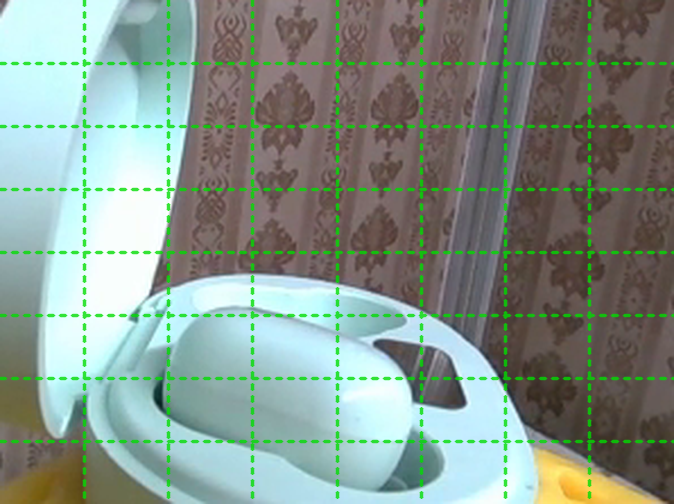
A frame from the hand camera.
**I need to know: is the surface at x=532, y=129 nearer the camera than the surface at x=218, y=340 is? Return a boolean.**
False

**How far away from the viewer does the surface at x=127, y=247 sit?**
10 cm.

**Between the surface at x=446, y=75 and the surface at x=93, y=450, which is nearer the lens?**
The surface at x=93, y=450.

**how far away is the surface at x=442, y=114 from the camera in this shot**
92 cm.

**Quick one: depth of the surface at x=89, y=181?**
9 cm.

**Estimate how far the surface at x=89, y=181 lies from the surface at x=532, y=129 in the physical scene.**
89 cm.

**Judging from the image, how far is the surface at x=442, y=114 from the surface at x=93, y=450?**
88 cm.

